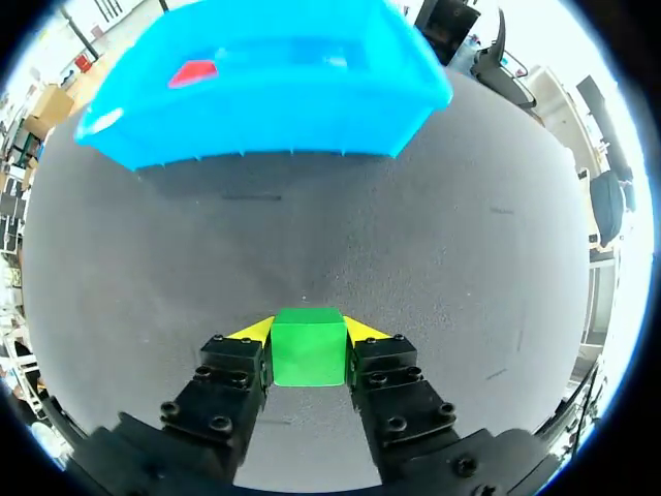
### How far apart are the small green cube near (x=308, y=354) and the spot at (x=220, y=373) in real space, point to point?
0.038 meters

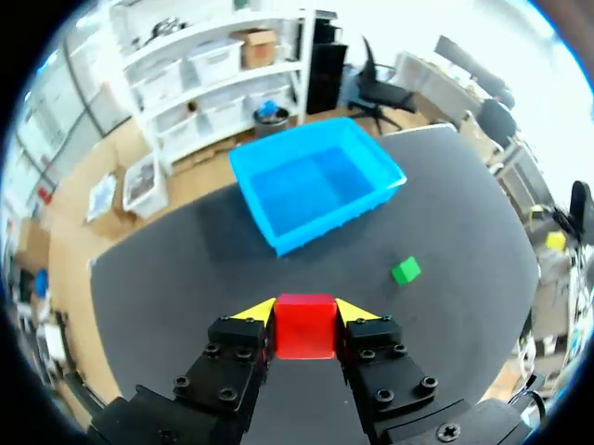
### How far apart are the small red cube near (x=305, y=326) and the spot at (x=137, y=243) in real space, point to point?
0.347 meters

